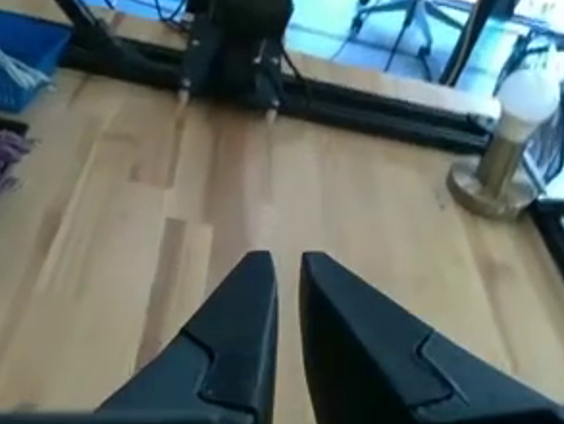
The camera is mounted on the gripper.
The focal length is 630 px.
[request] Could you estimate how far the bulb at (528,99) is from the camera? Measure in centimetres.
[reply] Somewhere near 66.2cm.
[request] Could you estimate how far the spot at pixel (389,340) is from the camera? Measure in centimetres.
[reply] Somewhere near 7.4cm.
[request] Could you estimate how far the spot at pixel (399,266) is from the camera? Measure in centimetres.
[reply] Somewhere near 61.1cm.
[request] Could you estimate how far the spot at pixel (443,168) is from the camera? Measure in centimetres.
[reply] Somewhere near 76.5cm.
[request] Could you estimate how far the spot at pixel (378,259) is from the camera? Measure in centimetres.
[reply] Somewhere near 60.9cm.
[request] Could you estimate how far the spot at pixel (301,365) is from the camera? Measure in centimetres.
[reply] Somewhere near 49.1cm.
